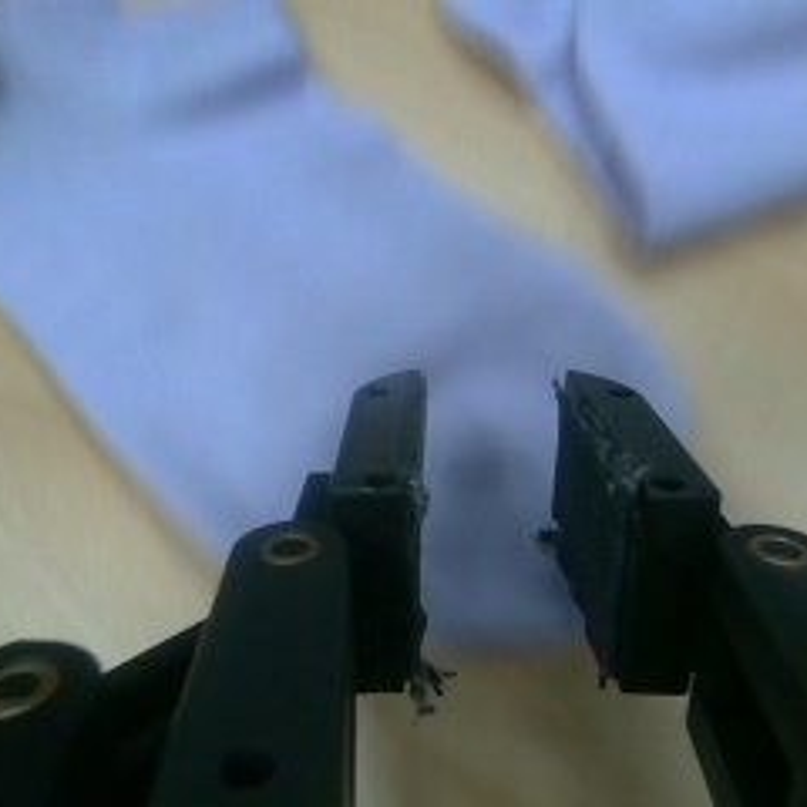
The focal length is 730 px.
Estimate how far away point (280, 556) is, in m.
0.07
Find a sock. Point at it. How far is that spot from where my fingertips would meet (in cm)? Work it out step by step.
Where the fingertips would meet: pixel (477, 445), depth: about 11.2 cm
Sock: pixel (220, 250), depth: about 14.6 cm
Ahead = object depth - fingertip depth = 14.6 - 11.2 = 3.4 cm
Right of the fingertips: about -4.9 cm
Down from the fingertips: about -3.7 cm
Distance = sqrt(ahead^2 + right^2 + down^2) = sqrt(3.4^2 + (-4.9)^2 + (-3.7)^2) = 7.0 cm
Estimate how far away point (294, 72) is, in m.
0.16
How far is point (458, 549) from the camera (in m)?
0.11
